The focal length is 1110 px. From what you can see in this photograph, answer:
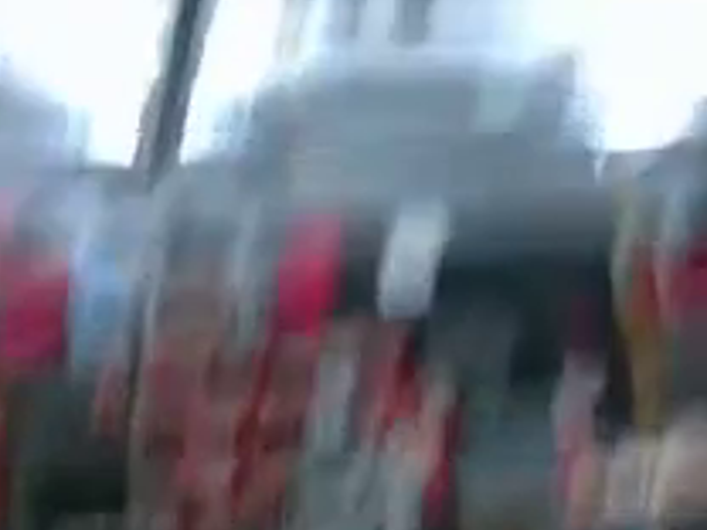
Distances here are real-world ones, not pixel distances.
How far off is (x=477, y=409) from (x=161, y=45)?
1.351 meters

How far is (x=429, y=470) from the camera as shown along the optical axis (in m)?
2.497

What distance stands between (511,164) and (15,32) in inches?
54.64

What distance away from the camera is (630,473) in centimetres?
270.9

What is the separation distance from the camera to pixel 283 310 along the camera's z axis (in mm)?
2574

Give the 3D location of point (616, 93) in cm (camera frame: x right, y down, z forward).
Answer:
(76.9, -49.5, 315.8)

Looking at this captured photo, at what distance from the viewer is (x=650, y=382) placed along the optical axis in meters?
3.114

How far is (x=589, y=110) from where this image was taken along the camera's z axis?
3172 millimetres

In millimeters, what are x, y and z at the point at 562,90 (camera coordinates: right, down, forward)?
(613, -503, 3179)

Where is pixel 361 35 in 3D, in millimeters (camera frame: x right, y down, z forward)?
(40, -648, 3232)

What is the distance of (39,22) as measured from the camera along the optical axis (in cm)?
313.7

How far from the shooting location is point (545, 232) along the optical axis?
320.2 cm

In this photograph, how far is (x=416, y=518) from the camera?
2479 millimetres

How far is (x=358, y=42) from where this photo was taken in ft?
10.591
